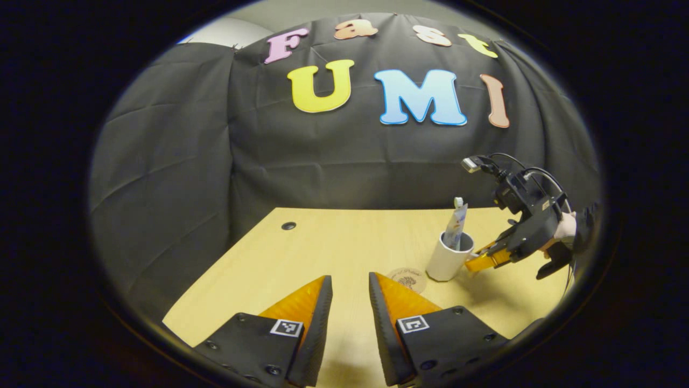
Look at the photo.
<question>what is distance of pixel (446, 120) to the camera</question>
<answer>59.0 centimetres</answer>
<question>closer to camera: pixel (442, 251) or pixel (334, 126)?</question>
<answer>pixel (442, 251)</answer>
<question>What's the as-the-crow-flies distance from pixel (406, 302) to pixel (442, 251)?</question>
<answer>27.8 centimetres</answer>
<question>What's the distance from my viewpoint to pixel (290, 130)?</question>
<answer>76.8 centimetres</answer>
